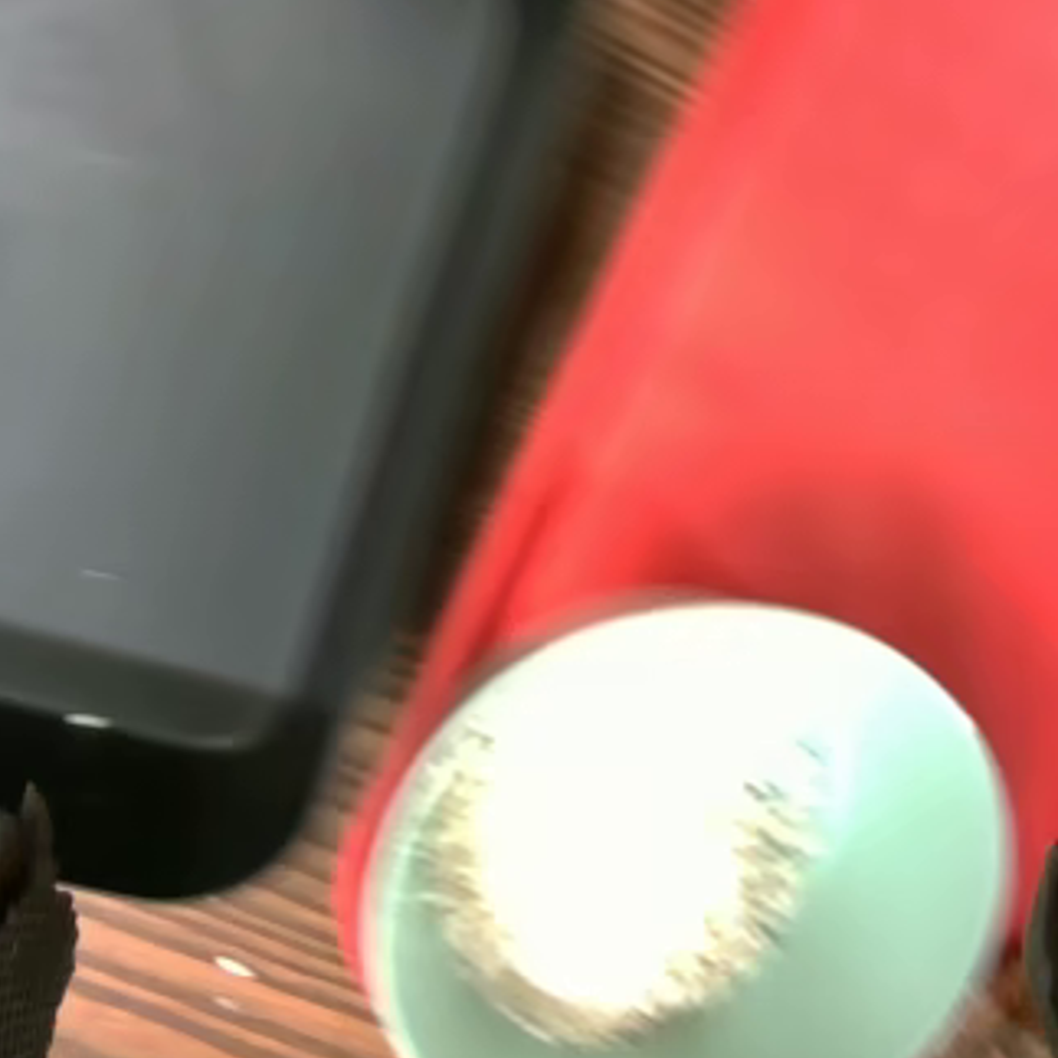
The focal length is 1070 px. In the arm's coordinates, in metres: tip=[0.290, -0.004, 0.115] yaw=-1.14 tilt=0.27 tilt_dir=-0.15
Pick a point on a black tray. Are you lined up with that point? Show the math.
Black tray: pixel (18, 217)
Going straight down, the gripper lands at: (452, 545)
Gap right in the image ≈ -0.077 m
Gap up in the image ≈ 0.063 m
Image right, in the arm's axes = (cos(yaw), sin(yaw)) = (cos(-1.14), sin(-1.14)) = (0.418, -0.909)
Image up, in the arm's axes = (-sin(yaw), cos(yaw)) = (0.909, 0.418)
Move = gap right × image right + gap up × image up = -0.077 × (0.418, -0.909) + 0.063 × (0.909, 0.418) = (0.025, 0.096) m
Target = tip + move = (0.290, -0.004) + (0.025, 0.096) = (0.315, 0.092) m
Distance to move = √(0.025² + 0.096²) = 0.099 m
Lined up (within 0.02 m)? 0.099 ≥ 0.02, so no
